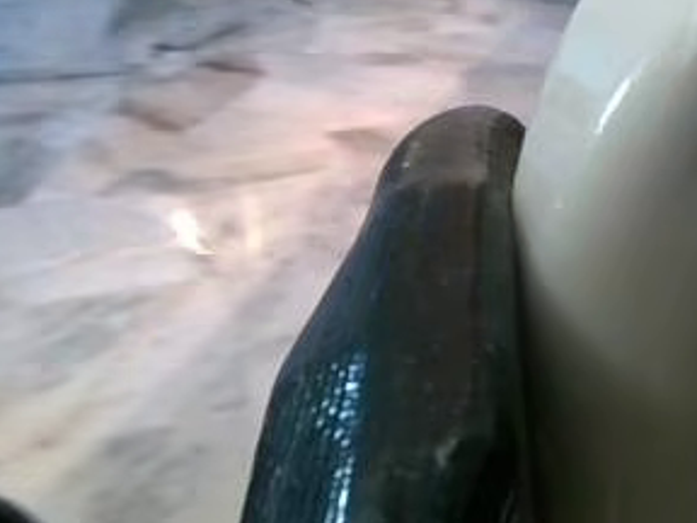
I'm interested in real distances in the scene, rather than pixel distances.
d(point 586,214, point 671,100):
9 mm
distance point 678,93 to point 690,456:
27 mm
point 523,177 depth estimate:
68 mm
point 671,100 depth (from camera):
57 mm
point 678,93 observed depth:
57 mm
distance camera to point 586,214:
62 mm
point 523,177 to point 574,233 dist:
7 mm
